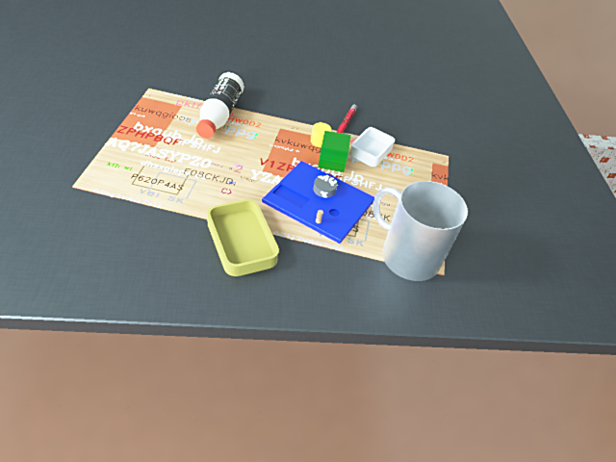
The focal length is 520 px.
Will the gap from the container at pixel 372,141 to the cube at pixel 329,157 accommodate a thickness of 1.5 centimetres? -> no
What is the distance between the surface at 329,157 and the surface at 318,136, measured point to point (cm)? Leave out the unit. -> 6.1
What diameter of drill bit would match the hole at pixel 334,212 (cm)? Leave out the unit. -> 1.6
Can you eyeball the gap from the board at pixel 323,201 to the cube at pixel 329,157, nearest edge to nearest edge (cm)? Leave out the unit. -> 1.0
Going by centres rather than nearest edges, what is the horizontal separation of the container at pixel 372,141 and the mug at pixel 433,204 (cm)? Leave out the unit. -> 23.6
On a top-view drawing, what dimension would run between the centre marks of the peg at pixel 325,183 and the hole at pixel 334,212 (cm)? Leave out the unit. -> 5.0
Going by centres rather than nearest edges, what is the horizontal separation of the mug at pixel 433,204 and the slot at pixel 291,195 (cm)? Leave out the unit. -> 20.2
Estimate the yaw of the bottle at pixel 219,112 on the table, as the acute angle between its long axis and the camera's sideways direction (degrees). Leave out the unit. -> 78
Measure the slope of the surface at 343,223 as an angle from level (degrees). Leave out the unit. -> 0
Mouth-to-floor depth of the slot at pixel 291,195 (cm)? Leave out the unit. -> 0.4
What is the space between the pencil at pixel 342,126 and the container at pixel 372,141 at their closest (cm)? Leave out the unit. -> 3.2
